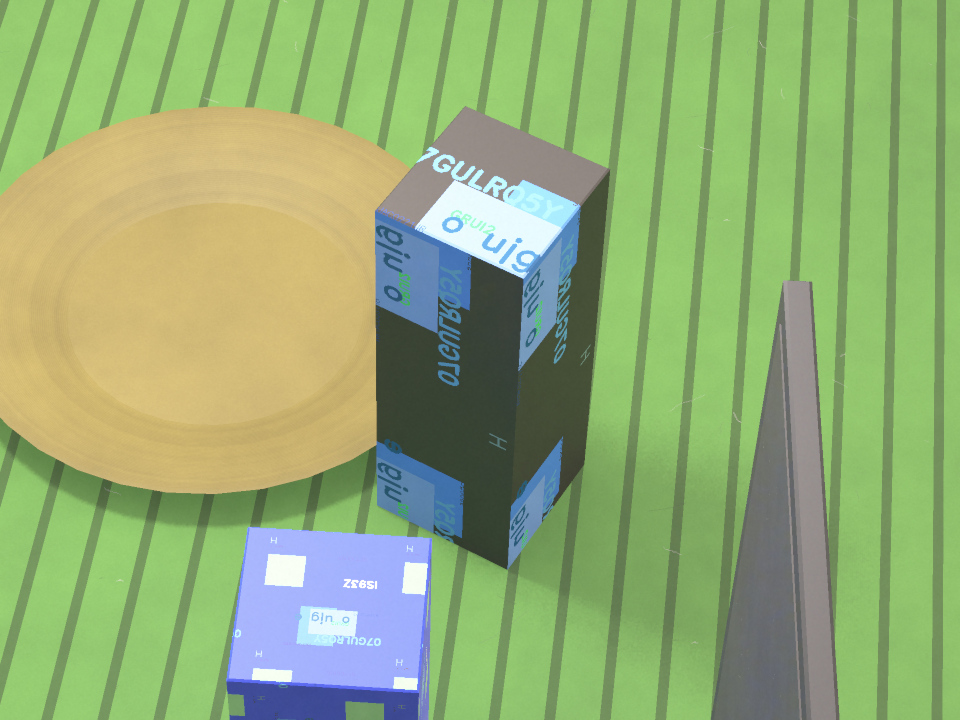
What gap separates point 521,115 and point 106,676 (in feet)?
1.305

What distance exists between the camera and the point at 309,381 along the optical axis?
130.0 cm

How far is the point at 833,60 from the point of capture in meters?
1.457

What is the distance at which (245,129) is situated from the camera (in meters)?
1.390

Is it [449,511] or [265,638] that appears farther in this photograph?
[449,511]

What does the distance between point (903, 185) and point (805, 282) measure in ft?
2.187

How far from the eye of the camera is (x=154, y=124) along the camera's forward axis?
138.7 centimetres

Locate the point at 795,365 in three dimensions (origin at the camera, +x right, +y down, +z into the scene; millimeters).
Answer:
(84, 1, 729)

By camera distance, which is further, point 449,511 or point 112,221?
point 112,221

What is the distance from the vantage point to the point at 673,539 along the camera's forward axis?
4.101 ft

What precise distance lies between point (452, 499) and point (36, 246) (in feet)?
0.873

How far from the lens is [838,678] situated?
120.3 centimetres

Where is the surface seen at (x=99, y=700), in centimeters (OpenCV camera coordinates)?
(-16.5, 14.8, 118.6)

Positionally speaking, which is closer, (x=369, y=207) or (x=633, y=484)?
(x=633, y=484)

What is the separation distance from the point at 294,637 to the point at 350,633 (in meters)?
0.020

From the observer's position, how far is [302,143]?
1.385 metres

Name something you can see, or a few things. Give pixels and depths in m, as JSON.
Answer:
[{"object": "plate", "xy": [195, 299], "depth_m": 1.332}]

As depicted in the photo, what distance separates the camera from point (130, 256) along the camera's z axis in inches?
53.10
